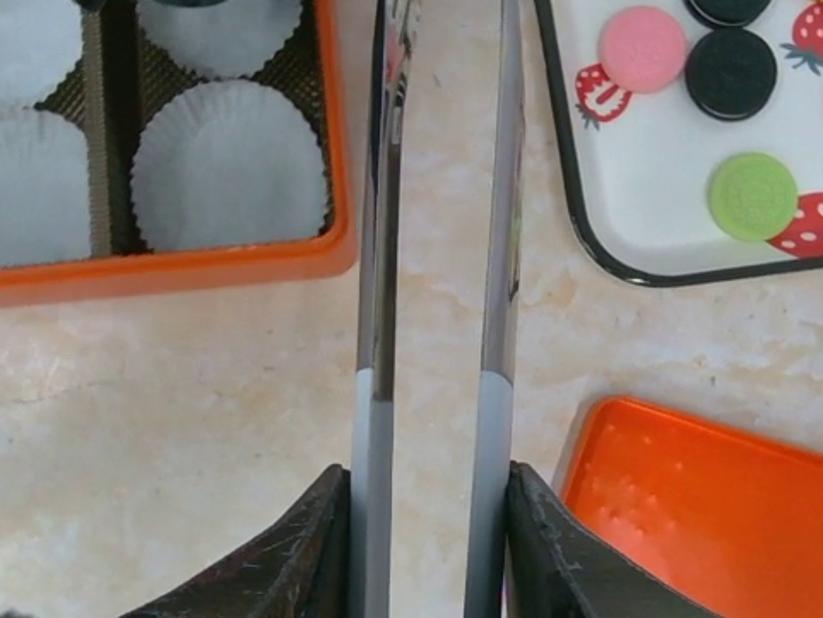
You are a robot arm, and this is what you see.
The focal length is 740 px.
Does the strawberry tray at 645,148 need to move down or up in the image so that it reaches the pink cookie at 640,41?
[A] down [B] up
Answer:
[B]
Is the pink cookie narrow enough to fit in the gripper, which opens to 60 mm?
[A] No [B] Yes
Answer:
[B]
